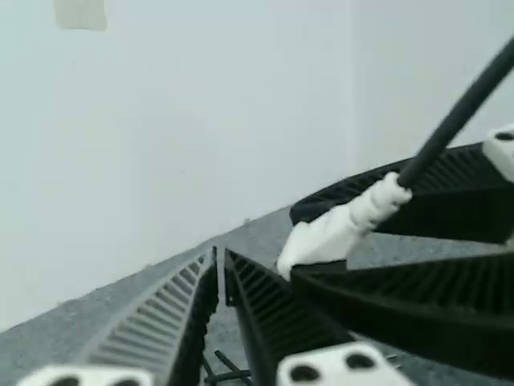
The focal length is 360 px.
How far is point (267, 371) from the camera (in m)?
0.07
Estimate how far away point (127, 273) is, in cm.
53.3
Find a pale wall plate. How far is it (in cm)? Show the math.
Position in the image: (81, 13)
Opposite edges: (55, 15), (106, 15)
Size in the image = 106 - 55 = 51 px
True size ≈ 5.8 cm
Distance from the camera = focal length * true size / size in the image = 360 * 5.8 / 51 = 40.9 cm
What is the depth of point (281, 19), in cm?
62.4
